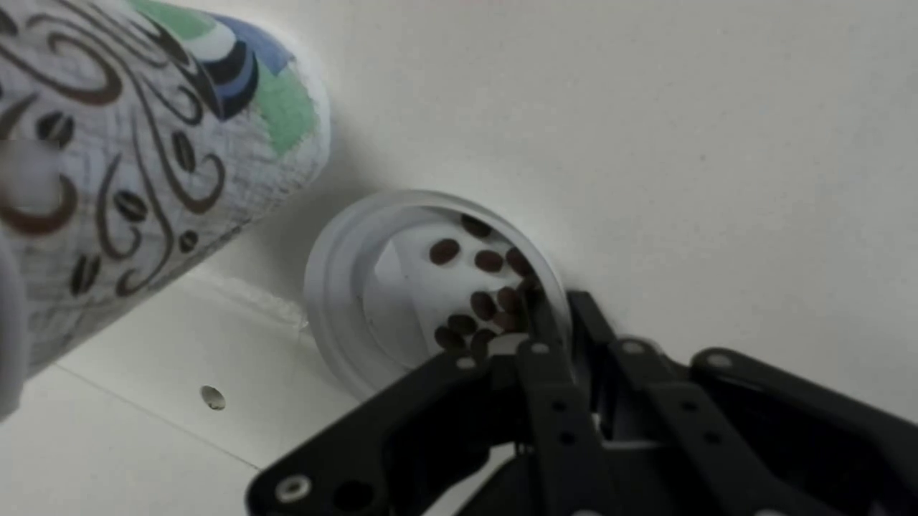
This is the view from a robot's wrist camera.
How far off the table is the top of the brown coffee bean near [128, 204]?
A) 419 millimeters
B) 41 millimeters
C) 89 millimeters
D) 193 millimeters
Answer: C
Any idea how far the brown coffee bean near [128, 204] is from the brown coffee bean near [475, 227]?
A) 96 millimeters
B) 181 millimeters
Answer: A
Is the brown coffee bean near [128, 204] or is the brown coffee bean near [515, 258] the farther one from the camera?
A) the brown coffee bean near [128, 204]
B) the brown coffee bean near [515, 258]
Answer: B
